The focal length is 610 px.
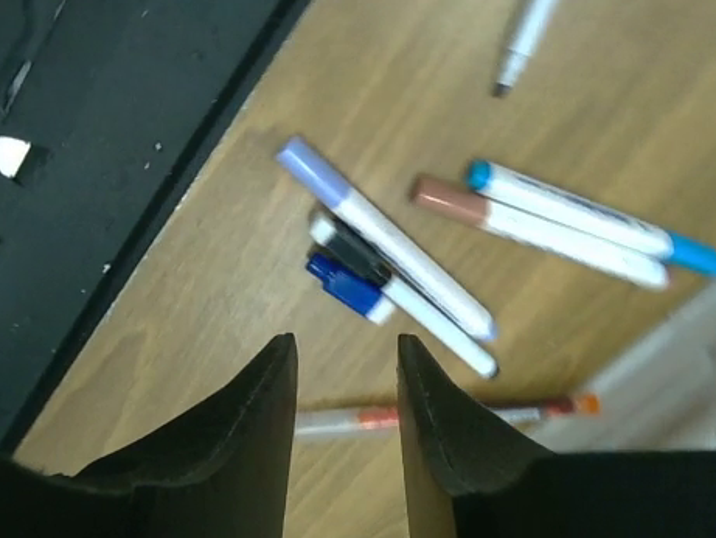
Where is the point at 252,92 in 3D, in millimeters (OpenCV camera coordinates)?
(-40, -66, 229)

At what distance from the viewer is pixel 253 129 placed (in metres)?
0.235

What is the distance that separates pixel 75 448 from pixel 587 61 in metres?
0.283

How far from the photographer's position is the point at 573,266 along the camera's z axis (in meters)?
0.267

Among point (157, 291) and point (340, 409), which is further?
point (340, 409)

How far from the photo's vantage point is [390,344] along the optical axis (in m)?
0.278

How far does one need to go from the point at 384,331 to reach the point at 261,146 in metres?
0.098

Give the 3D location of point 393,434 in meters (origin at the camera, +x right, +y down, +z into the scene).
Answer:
(0.018, 0.081, 0.299)

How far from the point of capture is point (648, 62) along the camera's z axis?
0.766 ft

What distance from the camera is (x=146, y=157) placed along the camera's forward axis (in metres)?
0.237

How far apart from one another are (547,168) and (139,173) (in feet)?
0.537

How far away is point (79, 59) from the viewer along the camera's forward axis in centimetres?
22.0

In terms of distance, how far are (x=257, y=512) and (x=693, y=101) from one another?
234 mm

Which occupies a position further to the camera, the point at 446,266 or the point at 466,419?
the point at 446,266

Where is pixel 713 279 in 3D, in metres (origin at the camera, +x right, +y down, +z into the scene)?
(0.162, 0.005, 0.272)

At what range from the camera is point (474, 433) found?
0.085 meters

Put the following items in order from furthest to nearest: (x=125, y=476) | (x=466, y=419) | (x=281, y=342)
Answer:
(x=281, y=342)
(x=466, y=419)
(x=125, y=476)

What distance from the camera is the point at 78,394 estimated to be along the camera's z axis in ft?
0.911

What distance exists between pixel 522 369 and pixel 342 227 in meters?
0.114

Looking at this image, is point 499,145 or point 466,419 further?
point 499,145

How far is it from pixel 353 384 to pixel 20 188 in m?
0.161

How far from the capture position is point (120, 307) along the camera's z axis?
261 mm

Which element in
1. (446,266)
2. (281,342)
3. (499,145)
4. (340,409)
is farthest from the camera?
(340,409)
